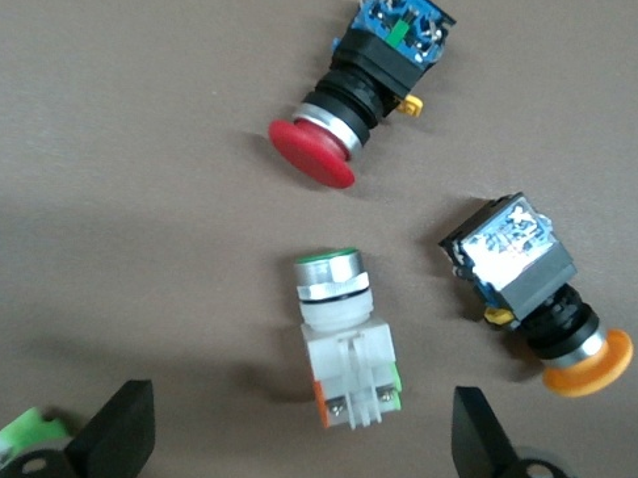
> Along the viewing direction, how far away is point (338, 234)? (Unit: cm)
21.4cm
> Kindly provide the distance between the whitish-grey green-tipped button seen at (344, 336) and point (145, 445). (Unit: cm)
7.1cm
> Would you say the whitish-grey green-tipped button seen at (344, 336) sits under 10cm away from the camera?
No
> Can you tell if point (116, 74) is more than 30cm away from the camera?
No
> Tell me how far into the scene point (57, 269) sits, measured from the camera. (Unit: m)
0.202m
